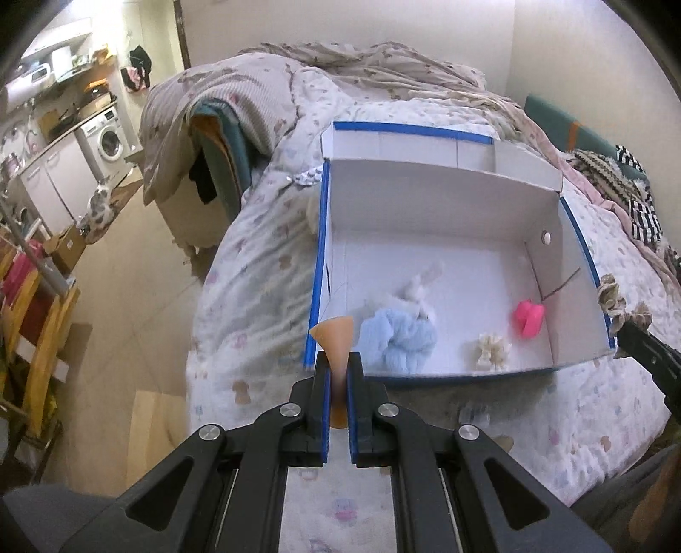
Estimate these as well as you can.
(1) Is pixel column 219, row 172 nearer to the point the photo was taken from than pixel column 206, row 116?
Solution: Nope
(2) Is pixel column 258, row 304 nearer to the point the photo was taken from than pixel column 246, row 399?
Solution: Nope
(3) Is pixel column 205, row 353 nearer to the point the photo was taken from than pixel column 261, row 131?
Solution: Yep
